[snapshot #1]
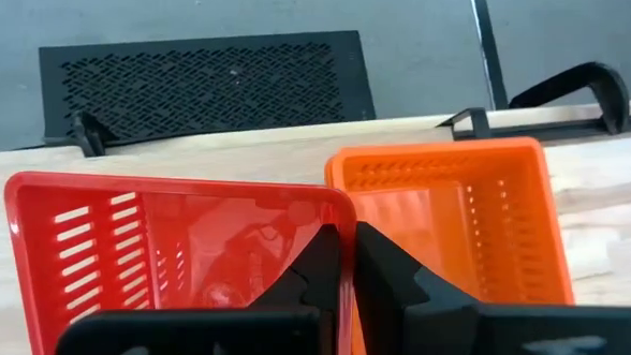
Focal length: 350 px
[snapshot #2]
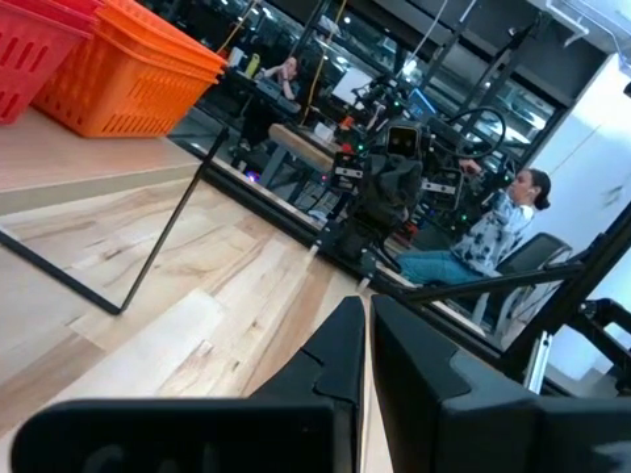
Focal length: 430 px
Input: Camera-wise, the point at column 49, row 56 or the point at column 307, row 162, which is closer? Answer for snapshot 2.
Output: The point at column 49, row 56.
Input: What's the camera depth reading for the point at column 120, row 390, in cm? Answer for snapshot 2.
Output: 29.6 centimetres.
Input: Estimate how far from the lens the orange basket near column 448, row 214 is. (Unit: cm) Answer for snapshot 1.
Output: 22.2 centimetres.
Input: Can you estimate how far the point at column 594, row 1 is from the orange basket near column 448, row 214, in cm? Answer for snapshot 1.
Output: 205.3 centimetres.
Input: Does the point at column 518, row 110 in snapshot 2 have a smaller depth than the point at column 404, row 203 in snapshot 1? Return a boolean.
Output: False
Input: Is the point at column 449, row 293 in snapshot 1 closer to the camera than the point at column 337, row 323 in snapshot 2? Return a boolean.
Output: True
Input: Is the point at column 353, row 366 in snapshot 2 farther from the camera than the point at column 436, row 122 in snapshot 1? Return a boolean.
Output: False
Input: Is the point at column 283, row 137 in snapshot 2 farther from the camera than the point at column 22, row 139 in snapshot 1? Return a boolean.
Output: True
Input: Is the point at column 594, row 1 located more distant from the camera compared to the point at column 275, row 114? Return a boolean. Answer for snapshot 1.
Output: True
